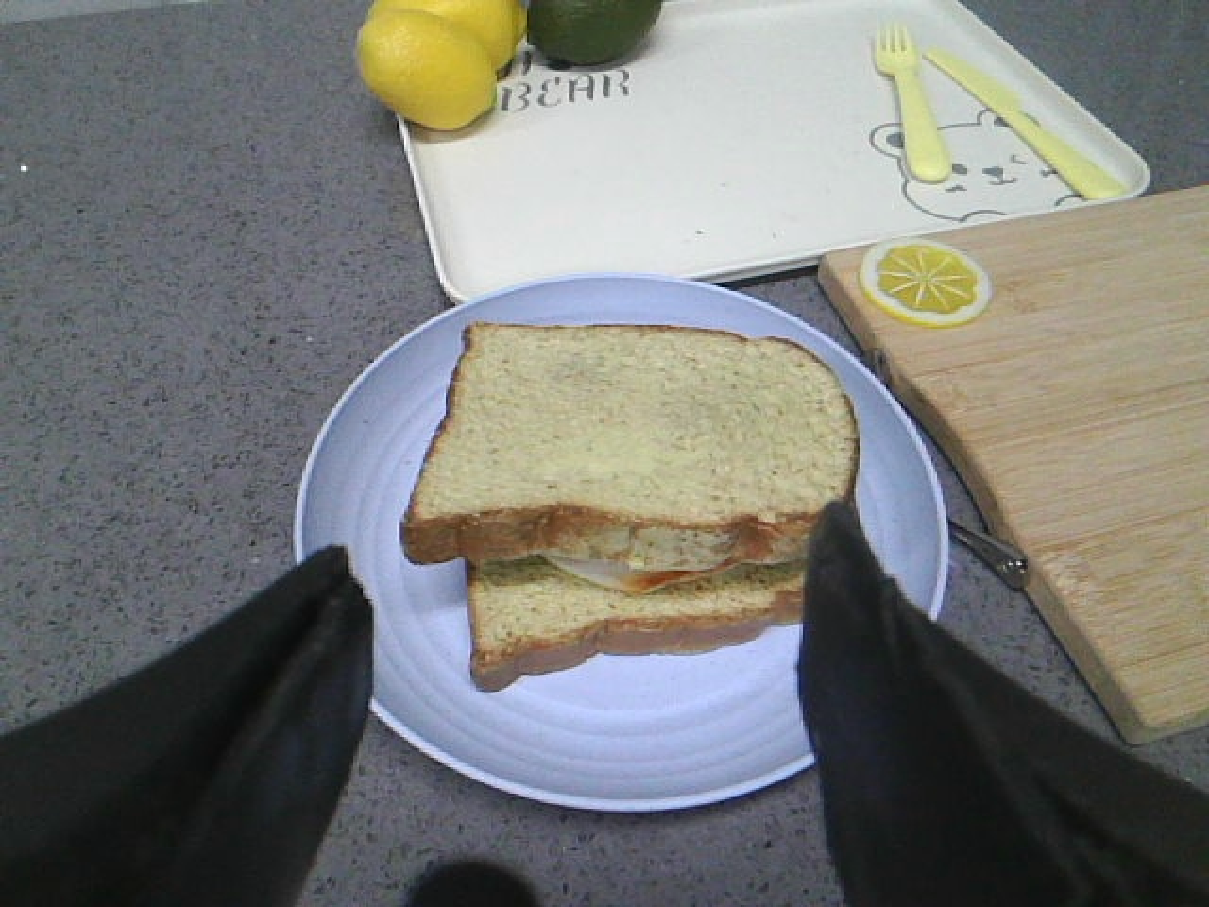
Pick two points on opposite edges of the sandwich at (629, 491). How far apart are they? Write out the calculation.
Physical size ≈ 12.0 cm
Edge pixels: (628, 652), (631, 325)
Apparent size = sqrt((631 - 628)^2 + (652 - 325)^2) = 327 px
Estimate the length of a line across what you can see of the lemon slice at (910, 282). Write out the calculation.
Physical size ≈ 5.8 cm
Edge pixels: (860, 282), (990, 282)
Apparent size = 990 - 860 = 130 px
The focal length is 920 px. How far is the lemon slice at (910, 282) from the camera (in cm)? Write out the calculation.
Distance = focal length * physical size / apparent size = 920 * 5.8 / 130 = 41.0 cm
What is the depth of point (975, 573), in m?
0.34
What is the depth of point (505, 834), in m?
0.28
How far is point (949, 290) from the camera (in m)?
0.41
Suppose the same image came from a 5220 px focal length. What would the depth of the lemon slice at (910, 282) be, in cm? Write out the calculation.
Distance = focal length * physical size / apparent size = 5220 * 5.8 / 130 = 232.9 cm
